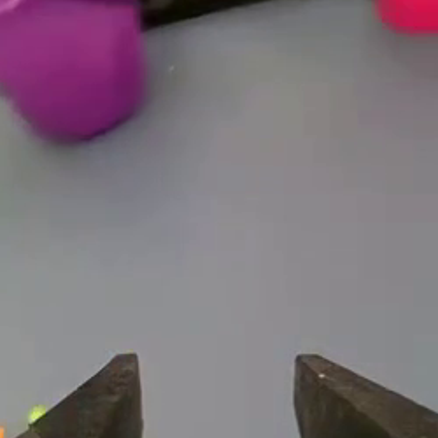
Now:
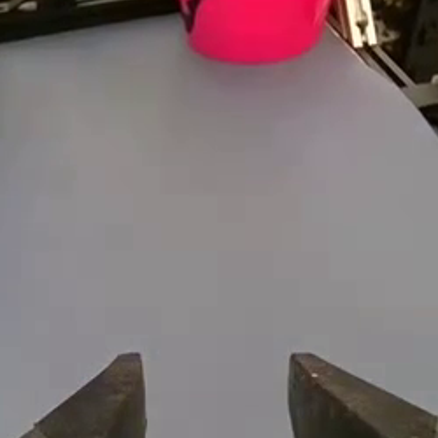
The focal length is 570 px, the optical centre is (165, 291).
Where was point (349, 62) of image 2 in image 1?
out of view
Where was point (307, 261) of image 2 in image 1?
out of view
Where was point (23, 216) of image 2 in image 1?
[201, 187]
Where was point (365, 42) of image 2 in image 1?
out of view
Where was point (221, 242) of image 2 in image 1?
[369, 223]
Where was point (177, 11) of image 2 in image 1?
out of view
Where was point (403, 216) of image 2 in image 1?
out of view
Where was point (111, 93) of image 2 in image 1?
[292, 68]
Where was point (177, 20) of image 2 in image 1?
out of view
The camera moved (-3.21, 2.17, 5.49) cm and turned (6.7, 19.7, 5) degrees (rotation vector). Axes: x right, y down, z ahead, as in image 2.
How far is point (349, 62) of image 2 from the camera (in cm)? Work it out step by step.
Same point in image 1: out of view, so can't triangulate
Depth by eye ≈ 41.7 cm
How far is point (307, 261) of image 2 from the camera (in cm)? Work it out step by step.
Same point in image 1: out of view, so can't triangulate
Depth by eye ≈ 29.2 cm
